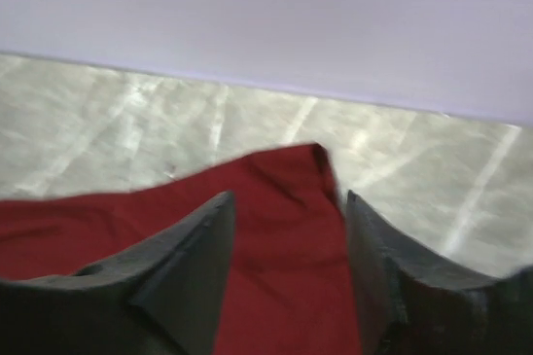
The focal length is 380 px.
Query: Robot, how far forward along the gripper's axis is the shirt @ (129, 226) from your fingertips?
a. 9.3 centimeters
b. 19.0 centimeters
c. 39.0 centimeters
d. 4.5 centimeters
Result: a. 9.3 centimeters
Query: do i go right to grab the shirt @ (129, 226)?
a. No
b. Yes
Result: a. No
